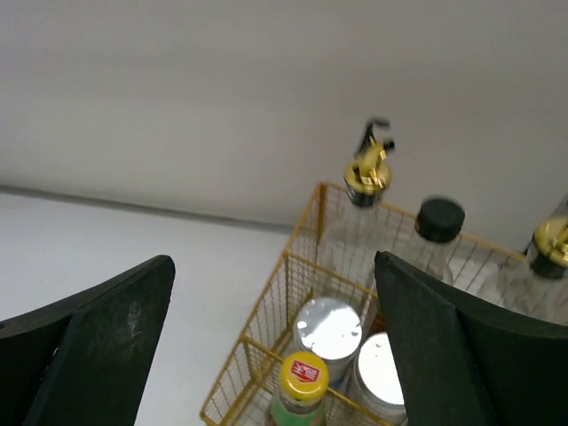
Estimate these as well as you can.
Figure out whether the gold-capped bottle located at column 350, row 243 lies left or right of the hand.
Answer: Right.
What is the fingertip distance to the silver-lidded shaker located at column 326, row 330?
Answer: 16.9 cm.
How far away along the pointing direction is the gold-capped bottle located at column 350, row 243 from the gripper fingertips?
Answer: 9.5 cm.
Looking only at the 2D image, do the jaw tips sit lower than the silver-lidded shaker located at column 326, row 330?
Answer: No.
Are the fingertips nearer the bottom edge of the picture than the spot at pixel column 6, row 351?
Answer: No.
